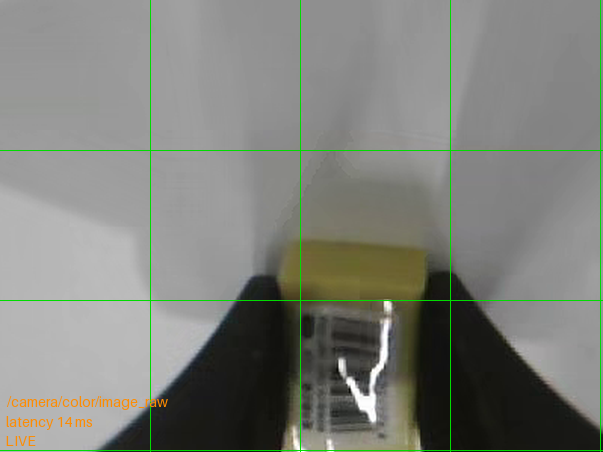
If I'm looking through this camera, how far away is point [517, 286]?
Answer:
0.109 m
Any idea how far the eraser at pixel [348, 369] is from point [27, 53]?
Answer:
0.061 m
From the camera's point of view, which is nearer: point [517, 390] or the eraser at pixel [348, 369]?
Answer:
point [517, 390]
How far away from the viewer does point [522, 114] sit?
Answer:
0.096 m
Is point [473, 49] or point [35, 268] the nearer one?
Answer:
point [473, 49]
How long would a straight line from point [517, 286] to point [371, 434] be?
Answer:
0.031 m
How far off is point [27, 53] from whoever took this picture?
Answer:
0.102 m
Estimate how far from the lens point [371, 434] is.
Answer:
0.111 m
